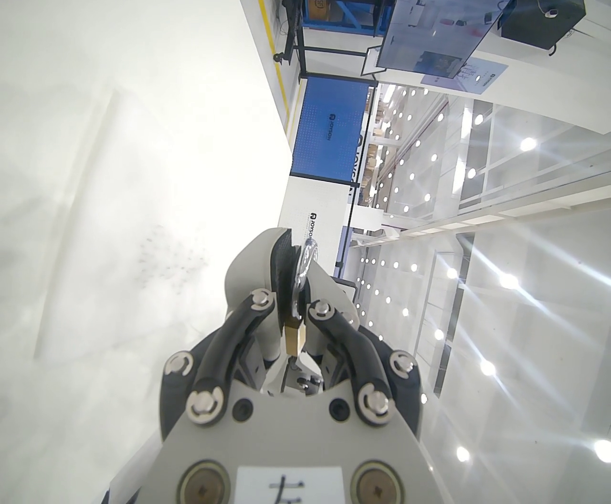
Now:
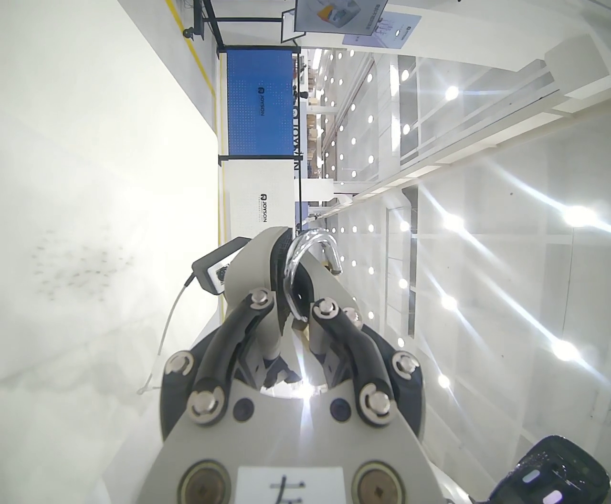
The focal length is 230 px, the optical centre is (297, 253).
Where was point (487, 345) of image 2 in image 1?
[521, 425]
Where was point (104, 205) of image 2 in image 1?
[202, 208]
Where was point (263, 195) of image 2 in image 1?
[313, 215]
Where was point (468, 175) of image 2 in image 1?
[534, 233]
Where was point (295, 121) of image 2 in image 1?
[358, 149]
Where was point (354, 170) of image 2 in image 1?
[408, 205]
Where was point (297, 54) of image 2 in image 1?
[373, 88]
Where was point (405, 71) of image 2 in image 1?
[480, 116]
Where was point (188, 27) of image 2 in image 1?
[279, 52]
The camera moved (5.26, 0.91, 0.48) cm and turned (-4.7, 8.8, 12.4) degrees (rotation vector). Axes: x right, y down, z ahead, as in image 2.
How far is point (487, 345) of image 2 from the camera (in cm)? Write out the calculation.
Same point in image 1: (521, 425)
Lens distortion: too large to triangulate
Depth by eye ≈ 364.5 cm
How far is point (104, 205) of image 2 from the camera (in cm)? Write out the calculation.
Same point in image 1: (202, 208)
Lens distortion: too large to triangulate
Depth by eye ≈ 26.3 cm
